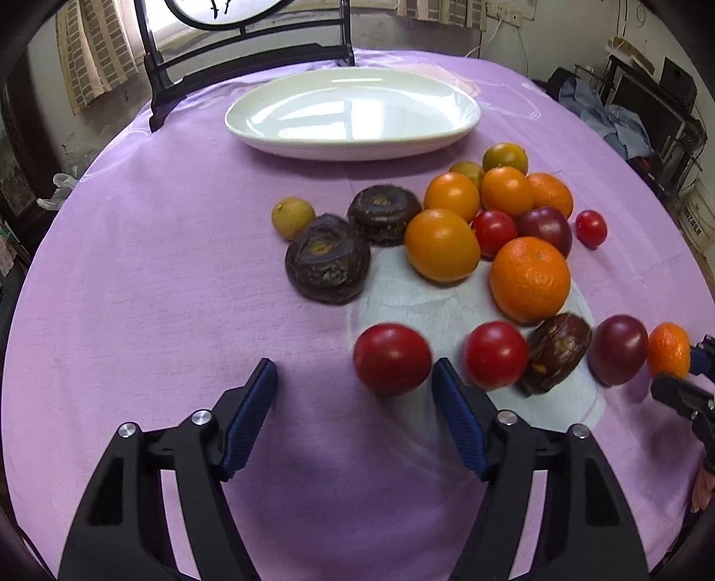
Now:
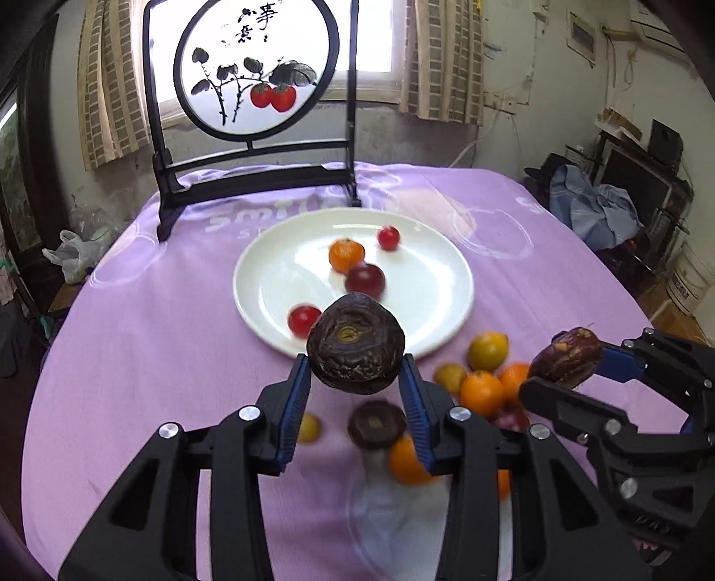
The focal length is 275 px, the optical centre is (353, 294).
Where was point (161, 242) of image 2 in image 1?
[154, 131]
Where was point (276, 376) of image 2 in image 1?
[266, 186]
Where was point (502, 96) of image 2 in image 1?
[506, 9]
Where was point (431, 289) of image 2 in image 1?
[437, 121]
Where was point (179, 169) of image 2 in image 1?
[170, 64]
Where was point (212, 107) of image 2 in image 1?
[203, 6]
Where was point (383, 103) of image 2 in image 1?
[380, 9]
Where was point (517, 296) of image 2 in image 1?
[529, 143]
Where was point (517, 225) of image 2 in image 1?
[524, 98]
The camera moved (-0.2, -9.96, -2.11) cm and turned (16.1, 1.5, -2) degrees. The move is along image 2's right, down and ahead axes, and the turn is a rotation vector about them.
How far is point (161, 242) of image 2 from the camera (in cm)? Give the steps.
Match in image 1: (154, 131)
Lens distortion: too large to triangulate
Depth ≈ 38.0 cm
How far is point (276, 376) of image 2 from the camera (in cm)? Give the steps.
Match in image 1: (266, 186)
Lens distortion: too large to triangulate
Depth ≈ 22.4 cm
